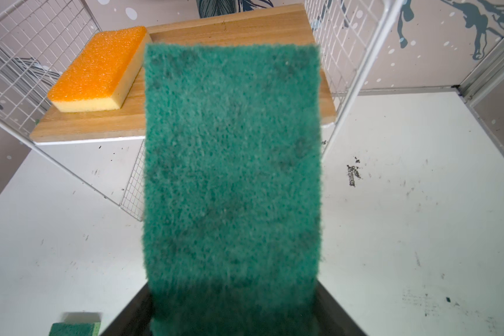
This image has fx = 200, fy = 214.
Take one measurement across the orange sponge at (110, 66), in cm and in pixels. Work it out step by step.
Actual span ≈ 12.4 cm
Edges: (74, 112), (143, 26)
Span in the image = √((143 - 74)² + (112 - 26)²) = 110 px
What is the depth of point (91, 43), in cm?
23.6
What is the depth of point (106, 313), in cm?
32.9
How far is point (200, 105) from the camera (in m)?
0.068
